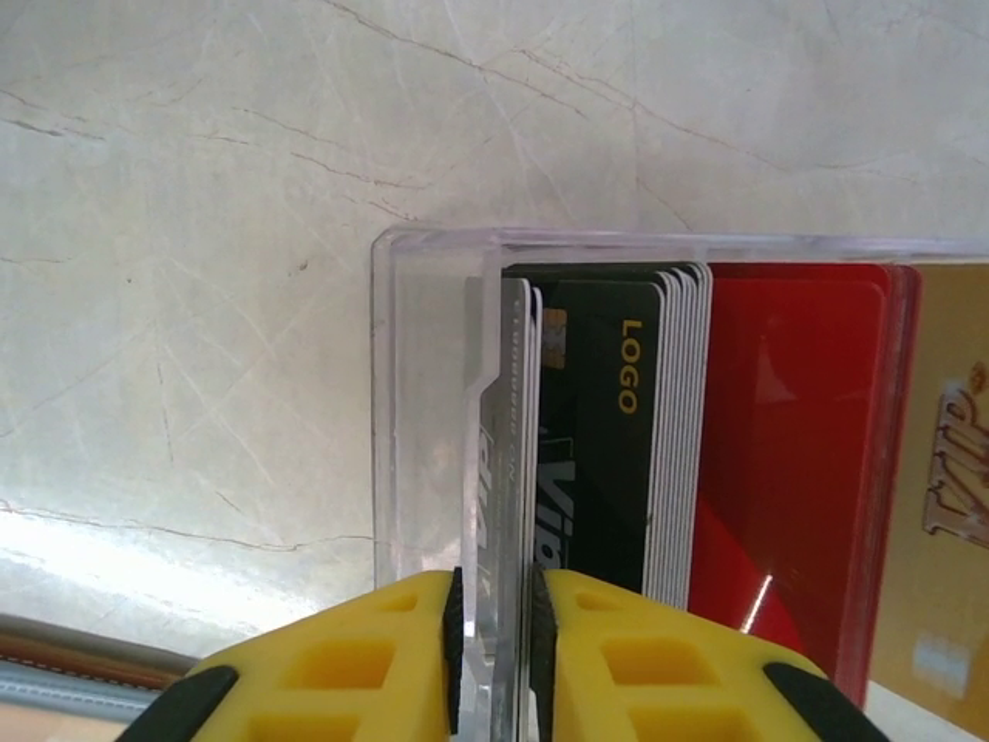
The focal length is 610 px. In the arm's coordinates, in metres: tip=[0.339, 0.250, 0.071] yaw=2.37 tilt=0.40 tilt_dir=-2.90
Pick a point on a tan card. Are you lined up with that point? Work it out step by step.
Tan card: at (946, 510)
Where the gripper would land: (496, 602)
Gap right in the image ≈ 0.085 m
Gap up in the image ≈ 0.006 m
Image right, in the arm's axes = (cos(yaw), sin(yaw)) = (cos(2.37), sin(2.37)) = (-0.717, 0.697)
Image up, in the arm's axes = (-sin(yaw), cos(yaw)) = (-0.697, -0.717)
Move = gap right * image right + gap up * image up = 0.085 * (-0.717, 0.697) + 0.006 * (-0.697, -0.717) = (-0.065, 0.055) m
Target = tip + move = (0.339, 0.250) + (-0.065, 0.055) = (0.274, 0.305) m
Length of the move = sqrt((-0.065)^2 + 0.055^2) = 0.085 m
Lined up (within 0.02 m)? 0.085 >= 0.02, so no
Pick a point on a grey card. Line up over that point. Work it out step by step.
Grey card: at (506, 450)
Where the gripper would land: (496, 602)
Gap right in the image ≈ 0.002 m
Gap up in the image ≈ 0.023 m
Image right, in the arm's axes = (cos(yaw), sin(yaw)) = (cos(2.37), sin(2.37)) = (-0.717, 0.697)
Image up, in the arm's axes = (-sin(yaw), cos(yaw)) = (-0.697, -0.717)
Move = gap right * image right + gap up * image up = 0.002 * (-0.717, 0.697) + 0.023 * (-0.697, -0.717) = (-0.017, -0.015) m
Target = tip + move = (0.339, 0.250) + (-0.017, -0.015) = (0.322, 0.235) m
Length of the move = sqrt((-0.017)^2 + (-0.015)^2) = 0.023 m
Lined up to begin with (within 0.02 m)? 0.023 >= 0.02, so no
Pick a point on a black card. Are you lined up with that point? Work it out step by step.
Black card: at (611, 433)
Where the gripper would land: (496, 602)
Gap right in the image ≈ 0.020 m
Gap up in the image ≈ 0.024 m
Image right, in the arm's axes = (cos(yaw), sin(yaw)) = (cos(2.37), sin(2.37)) = (-0.717, 0.697)
Image up, in the arm's axes = (-sin(yaw), cos(yaw)) = (-0.697, -0.717)
Move = gap right * image right + gap up * image up = 0.020 * (-0.717, 0.697) + 0.024 * (-0.697, -0.717) = (-0.031, -0.003) m
Target = tip + move = (0.339, 0.250) + (-0.031, -0.003) = (0.308, 0.247) m
Length of the move = sqrt((-0.031)^2 + (-0.003)^2) = 0.031 m
Lined up (within 0.02 m)? 0.031 >= 0.02, so no
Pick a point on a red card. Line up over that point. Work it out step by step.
Red card: at (788, 450)
Where the gripper would land: (496, 602)
Gap right in the image ≈ 0.052 m
Gap up in the image ≈ 0.020 m
Image right, in the arm's axes = (cos(yaw), sin(yaw)) = (cos(2.37), sin(2.37)) = (-0.717, 0.697)
Image up, in the arm's axes = (-sin(yaw), cos(yaw)) = (-0.697, -0.717)
Move = gap right * image right + gap up * image up = 0.052 * (-0.717, 0.697) + 0.020 * (-0.697, -0.717) = (-0.051, 0.022) m
Target = tip + move = (0.339, 0.250) + (-0.051, 0.022) = (0.288, 0.272) m
Length of the move = sqrt((-0.051)^2 + 0.022^2) = 0.056 m
Lined up to begin with (within 0.02 m)? 0.056 >= 0.02, so no
